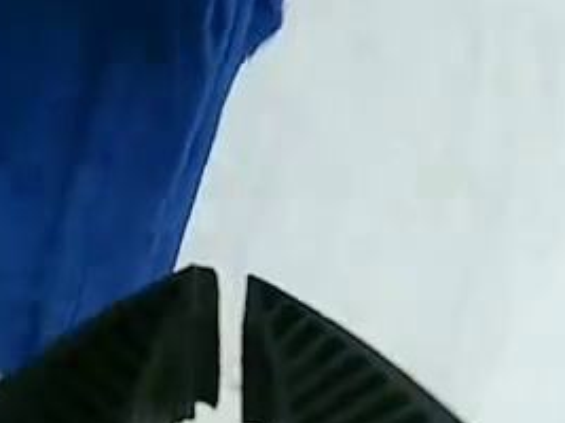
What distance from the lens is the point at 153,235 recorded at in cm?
20.3

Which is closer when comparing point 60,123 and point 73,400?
point 73,400

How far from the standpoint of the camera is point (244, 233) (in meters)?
0.207

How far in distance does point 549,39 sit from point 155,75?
80 millimetres

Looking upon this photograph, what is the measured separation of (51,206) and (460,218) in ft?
0.286

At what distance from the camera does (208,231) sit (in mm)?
206

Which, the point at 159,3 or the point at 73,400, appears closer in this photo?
the point at 73,400

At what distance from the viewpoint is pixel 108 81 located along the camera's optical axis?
0.191 metres

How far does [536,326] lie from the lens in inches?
8.64

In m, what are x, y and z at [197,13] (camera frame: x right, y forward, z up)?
(-0.016, 0.184, 0.039)

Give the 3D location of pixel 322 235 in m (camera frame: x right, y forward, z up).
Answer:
(0.009, 0.208, -0.005)

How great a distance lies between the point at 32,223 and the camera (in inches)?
7.91

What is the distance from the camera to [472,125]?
0.203 metres

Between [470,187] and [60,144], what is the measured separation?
87 mm

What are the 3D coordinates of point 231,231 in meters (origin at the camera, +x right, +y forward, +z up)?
(-0.011, 0.206, -0.004)

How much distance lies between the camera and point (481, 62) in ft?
0.650

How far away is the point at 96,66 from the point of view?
0.190 metres

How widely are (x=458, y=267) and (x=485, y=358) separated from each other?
23 mm

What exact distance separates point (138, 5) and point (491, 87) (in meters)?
0.074
